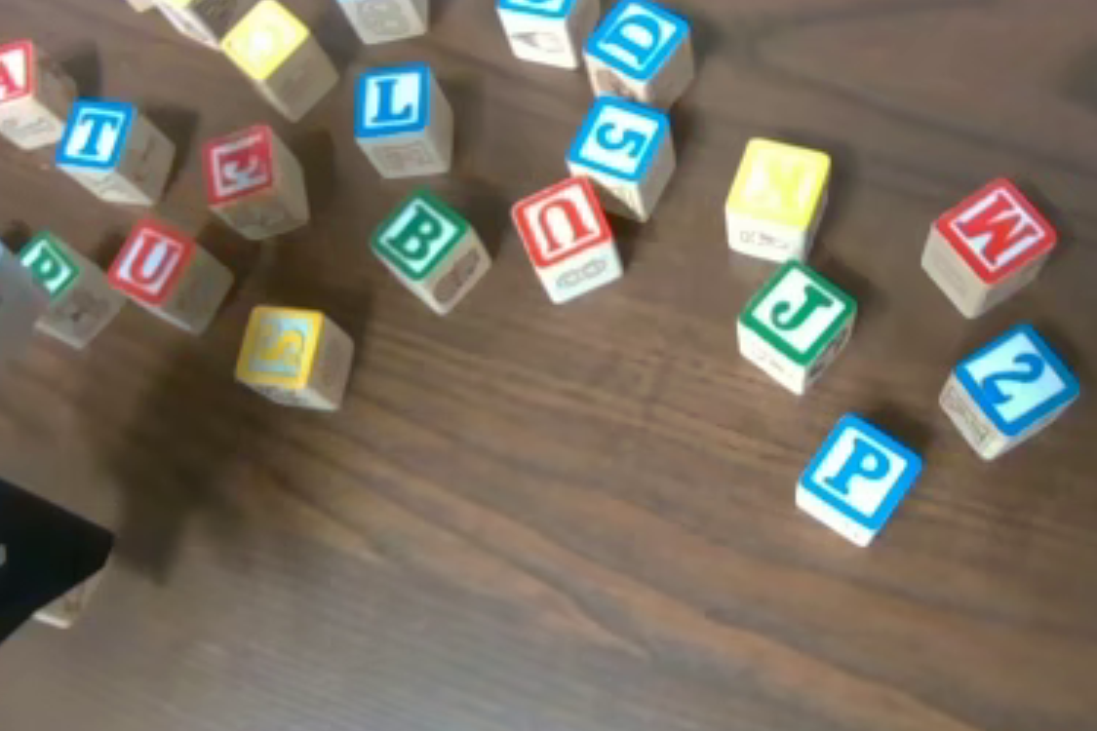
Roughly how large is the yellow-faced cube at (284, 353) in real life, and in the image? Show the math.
True span ≈ 3.9 cm
Edges: (243, 342), (348, 370)
Apparent span = √((348 - 243)² + (370 - 342)²) = 109 px
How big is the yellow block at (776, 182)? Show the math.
True span ≈ 3.1 cm
Edges: (738, 173), (824, 194)
Apparent span = √((824 - 738)² + (194 - 173)²) = 89 px
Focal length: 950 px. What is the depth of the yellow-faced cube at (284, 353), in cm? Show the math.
Distance from the camera = focal length · true span / apparent span = 950 · 3.9 / 109 = 34.0 cm
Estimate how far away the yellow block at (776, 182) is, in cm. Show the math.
Distance from the camera = focal length · true span / apparent span = 950 · 3.1 / 89 = 33.1 cm
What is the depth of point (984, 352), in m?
0.309
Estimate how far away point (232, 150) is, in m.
0.376
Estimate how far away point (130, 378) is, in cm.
39.9
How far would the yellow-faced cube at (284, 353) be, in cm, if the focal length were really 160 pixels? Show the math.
Distance from the camera = focal length · true span / apparent span = 160 · 3.9 / 109 = 5.7 cm
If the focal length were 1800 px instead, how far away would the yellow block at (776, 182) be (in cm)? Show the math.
Distance from the camera = focal length · true span / apparent span = 1800 · 3.1 / 89 = 62.7 cm
